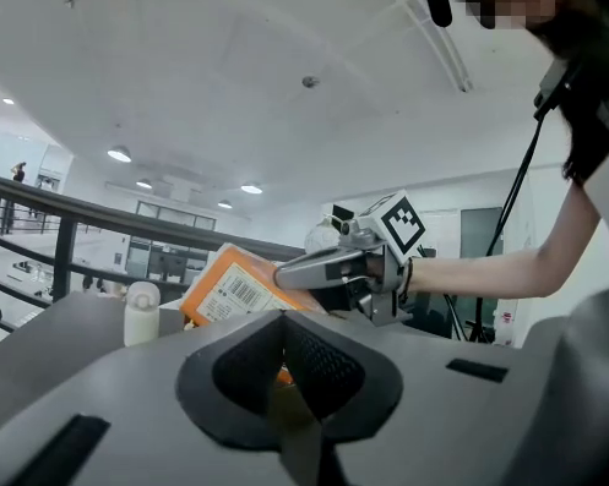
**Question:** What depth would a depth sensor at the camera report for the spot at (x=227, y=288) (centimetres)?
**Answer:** 18 cm.

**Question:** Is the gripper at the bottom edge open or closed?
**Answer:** It looks open.

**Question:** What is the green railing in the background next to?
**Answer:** The railing is actually black or dark grey, not green, and it runs beside the table.

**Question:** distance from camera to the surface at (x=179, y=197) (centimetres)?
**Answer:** 498 cm.

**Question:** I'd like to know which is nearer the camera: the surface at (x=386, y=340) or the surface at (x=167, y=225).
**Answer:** The surface at (x=386, y=340).

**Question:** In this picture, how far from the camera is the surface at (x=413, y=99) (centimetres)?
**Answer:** 219 cm.

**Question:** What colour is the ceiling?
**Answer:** The ceiling is white.

